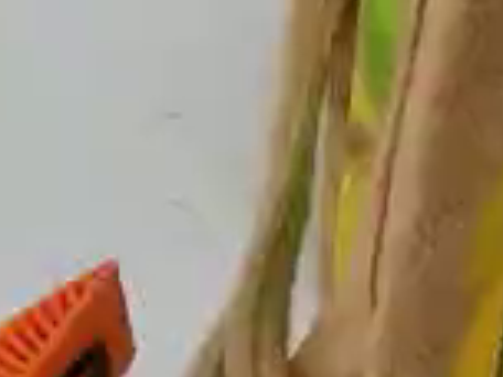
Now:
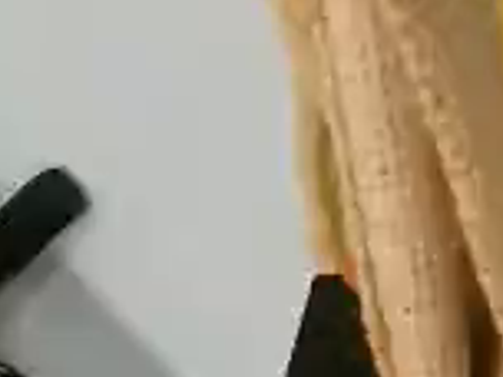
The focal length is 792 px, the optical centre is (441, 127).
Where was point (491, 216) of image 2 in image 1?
moved
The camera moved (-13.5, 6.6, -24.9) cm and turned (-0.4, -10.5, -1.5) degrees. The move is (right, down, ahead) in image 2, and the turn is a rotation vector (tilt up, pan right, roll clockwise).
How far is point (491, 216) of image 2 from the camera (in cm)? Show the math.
Match in image 1: it moved, so can't triangulate
Estimated depth ≈ 10.3 cm
